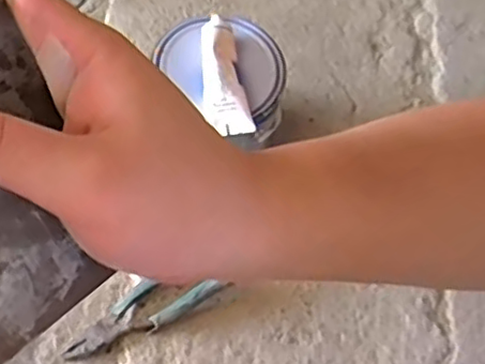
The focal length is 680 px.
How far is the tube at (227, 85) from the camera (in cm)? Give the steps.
Edge pixels: (211, 15), (239, 136)
True span ≈ 13.5 cm
Span in pixels = √((239 - 211)² + (136 - 15)²) = 124 px
Depth = focal length · true span / span in pixels = 680 · 13.5 / 124 = 74.0 cm
